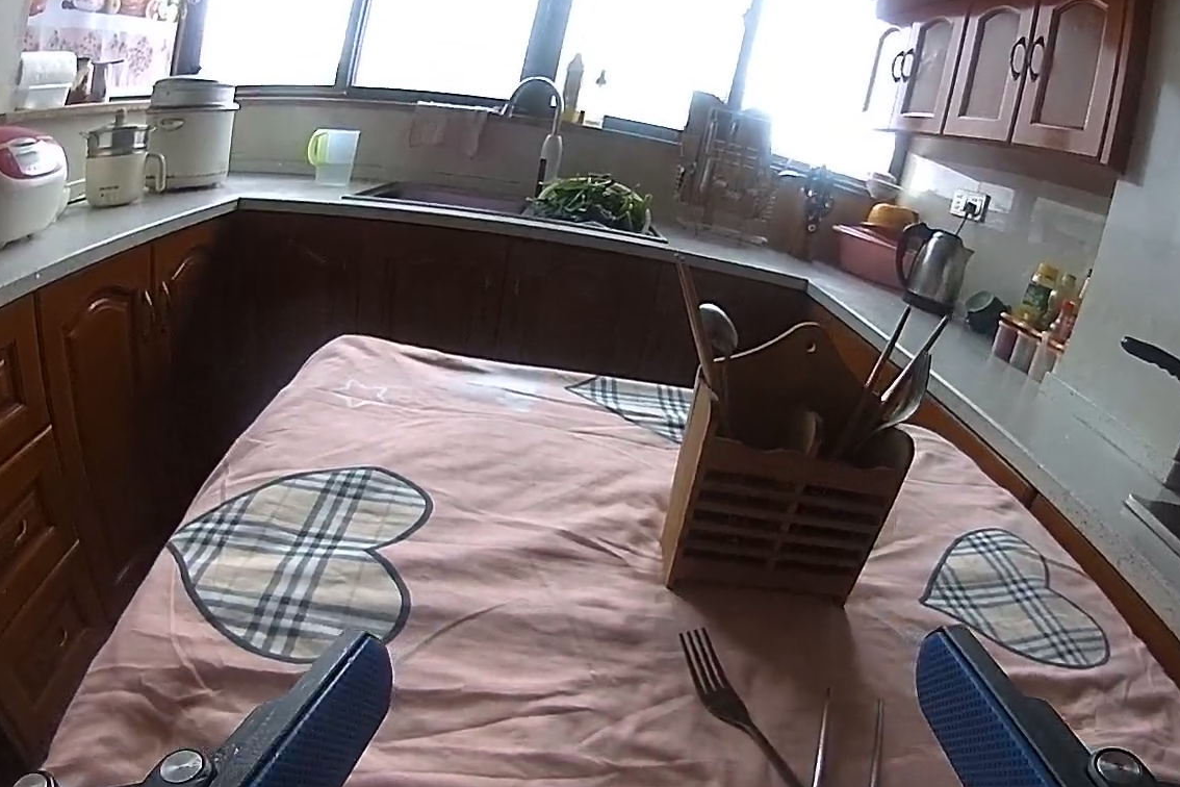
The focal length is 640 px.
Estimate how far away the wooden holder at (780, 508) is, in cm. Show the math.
True size ≈ 18.9 cm
Opposite edges: (768, 589), (821, 329)
Size in pixels = √((821 − 768)² + (589 − 329)²) = 265 px
Depth = focal length × true size ÷ size in pixels = 640 × 18.9 ÷ 265 = 45.6 cm
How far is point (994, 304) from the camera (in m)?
1.436
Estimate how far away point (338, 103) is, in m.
1.648
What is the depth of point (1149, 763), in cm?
31.3
